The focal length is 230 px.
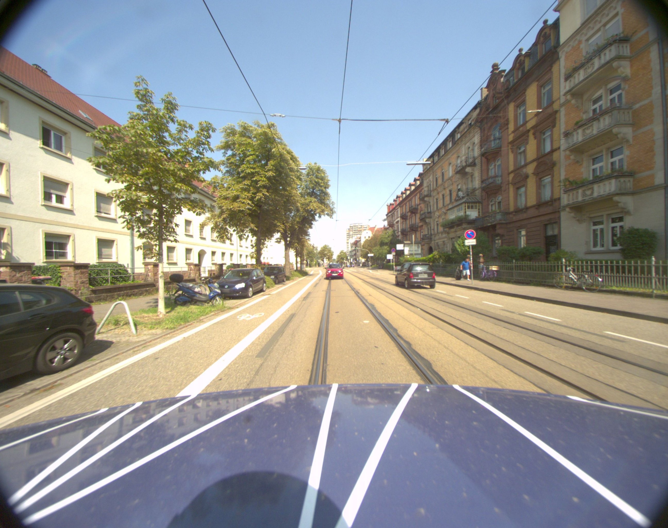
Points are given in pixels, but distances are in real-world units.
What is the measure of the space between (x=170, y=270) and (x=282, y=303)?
17340 mm

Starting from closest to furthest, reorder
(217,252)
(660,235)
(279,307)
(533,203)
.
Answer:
(279,307) < (660,235) < (533,203) < (217,252)

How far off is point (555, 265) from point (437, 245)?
24.3 meters

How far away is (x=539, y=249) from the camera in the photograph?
51.8 ft

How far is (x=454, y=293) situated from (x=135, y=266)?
73.1 ft

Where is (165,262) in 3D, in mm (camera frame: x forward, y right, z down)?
(21278, -15411, -413)

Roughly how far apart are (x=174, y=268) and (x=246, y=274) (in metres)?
12.7

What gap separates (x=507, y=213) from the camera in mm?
22349

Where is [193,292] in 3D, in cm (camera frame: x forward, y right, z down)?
(879, -532, 96)

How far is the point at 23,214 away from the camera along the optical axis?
11542mm

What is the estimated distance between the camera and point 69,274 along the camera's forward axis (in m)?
8.26

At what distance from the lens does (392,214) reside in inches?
2630

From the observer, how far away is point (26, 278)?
23.1ft

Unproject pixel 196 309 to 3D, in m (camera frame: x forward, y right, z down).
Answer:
(9.18, -5.43, 1.67)

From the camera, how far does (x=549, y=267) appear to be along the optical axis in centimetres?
1380

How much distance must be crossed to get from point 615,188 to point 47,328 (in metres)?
22.7

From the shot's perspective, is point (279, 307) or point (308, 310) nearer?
point (308, 310)

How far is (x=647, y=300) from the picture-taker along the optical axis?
7.80 metres

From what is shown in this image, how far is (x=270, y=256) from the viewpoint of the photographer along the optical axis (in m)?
56.7

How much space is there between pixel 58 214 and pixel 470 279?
2580cm

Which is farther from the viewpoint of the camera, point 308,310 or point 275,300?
point 275,300

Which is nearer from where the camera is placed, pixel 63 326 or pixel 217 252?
pixel 63 326

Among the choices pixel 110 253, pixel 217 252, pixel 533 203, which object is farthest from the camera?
pixel 217 252
